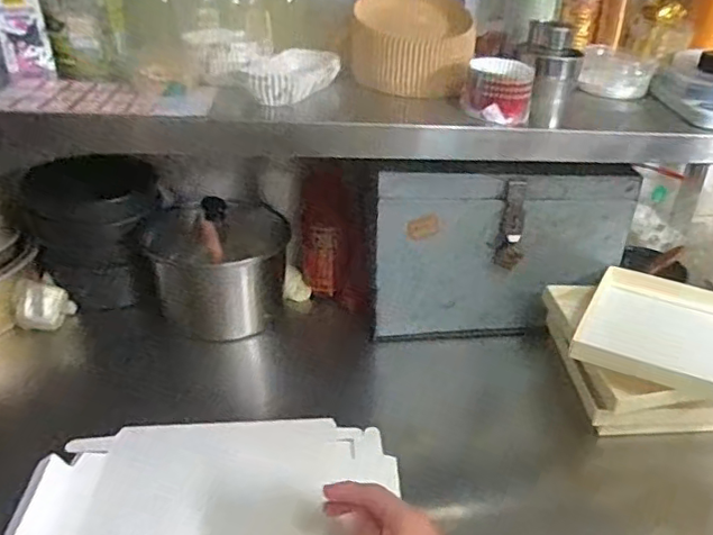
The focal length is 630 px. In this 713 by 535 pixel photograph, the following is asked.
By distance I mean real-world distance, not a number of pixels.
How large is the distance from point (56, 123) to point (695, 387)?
108.2 centimetres

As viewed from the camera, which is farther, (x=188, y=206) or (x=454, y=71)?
(x=188, y=206)

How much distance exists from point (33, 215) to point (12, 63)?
0.212 metres

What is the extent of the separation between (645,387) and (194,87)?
1.985ft

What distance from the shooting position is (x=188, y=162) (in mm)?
962

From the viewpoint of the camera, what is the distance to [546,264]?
0.851m

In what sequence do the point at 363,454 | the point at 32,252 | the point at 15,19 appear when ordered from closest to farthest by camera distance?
the point at 363,454
the point at 15,19
the point at 32,252

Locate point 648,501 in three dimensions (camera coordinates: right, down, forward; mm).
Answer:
(480, 385, 948)

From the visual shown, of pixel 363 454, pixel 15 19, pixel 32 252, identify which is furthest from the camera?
pixel 32 252

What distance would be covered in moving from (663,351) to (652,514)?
1.344ft

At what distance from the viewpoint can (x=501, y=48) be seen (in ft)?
2.969

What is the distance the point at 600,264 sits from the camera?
85.8 cm

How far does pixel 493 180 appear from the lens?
78.3 centimetres

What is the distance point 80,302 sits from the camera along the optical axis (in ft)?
3.103

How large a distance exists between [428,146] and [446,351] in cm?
29.3

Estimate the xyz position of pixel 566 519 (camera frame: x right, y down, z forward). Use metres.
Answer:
(0.351, 0.422, 0.983)

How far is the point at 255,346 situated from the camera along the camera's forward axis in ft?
3.120

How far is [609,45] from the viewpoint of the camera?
35.66 inches

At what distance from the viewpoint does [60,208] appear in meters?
0.937

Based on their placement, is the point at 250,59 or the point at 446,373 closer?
the point at 250,59

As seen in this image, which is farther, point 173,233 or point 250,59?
point 173,233

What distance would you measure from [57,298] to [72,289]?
0.039 m

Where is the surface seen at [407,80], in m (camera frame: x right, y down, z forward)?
(0.065, -0.219, 0.774)
